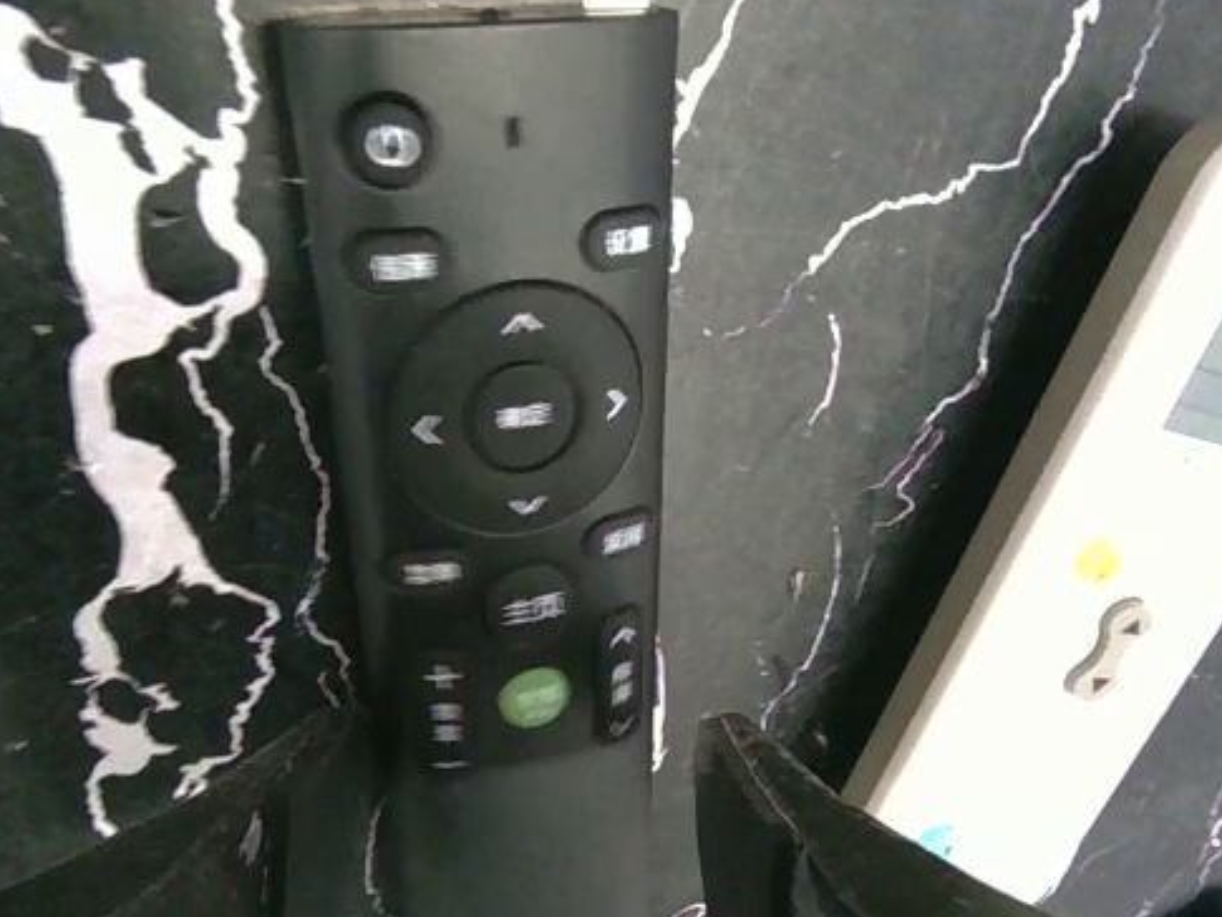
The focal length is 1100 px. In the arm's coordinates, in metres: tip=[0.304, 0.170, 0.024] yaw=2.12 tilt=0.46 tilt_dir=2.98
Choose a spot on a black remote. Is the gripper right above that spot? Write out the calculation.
Black remote: pixel (487, 117)
Where the gripper would land: (523, 734)
Error right in the picture: about -0.003 m
Error up in the picture: about 0.078 m
Picture right, in the arm's axes = (cos(yaw), sin(yaw)) = (cos(2.12), sin(2.12)) = (-0.522, 0.853)
Picture up, in the arm's axes = (-sin(yaw), cos(yaw)) = (-0.853, -0.522)
Move = error right * picture right + error up * picture up = -0.003 * (-0.522, 0.853) + 0.078 * (-0.853, -0.522) = (-0.065, -0.043) m
New position = tip + move = (0.304, 0.170) + (-0.065, -0.043) = (0.239, 0.127) m
Length of the move = sqrt((-0.065)^2 + (-0.043)^2) = 0.078 m
Lined up (within 0.02 m)? 0.078 >= 0.02, so no
